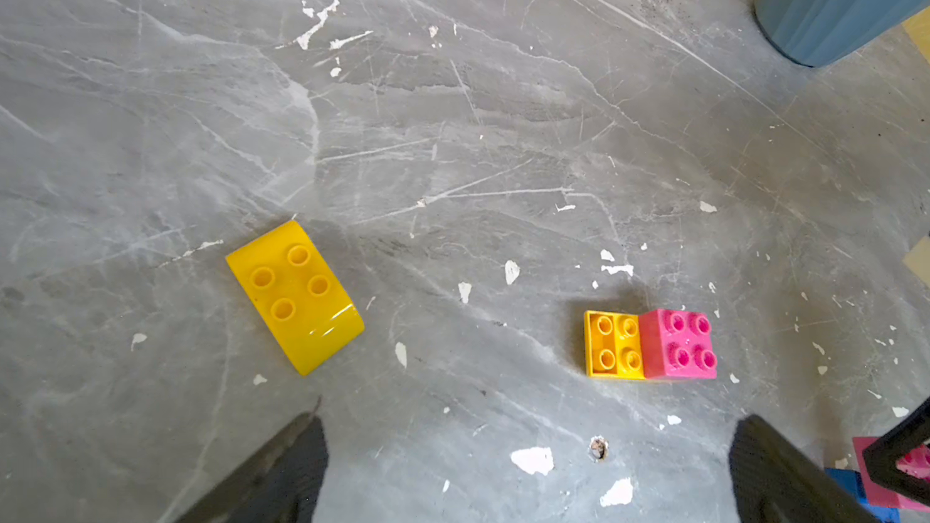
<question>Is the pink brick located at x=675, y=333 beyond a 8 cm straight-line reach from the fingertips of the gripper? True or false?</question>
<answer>True</answer>
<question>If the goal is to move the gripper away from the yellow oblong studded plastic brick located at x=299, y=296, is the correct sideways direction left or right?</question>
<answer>right</answer>
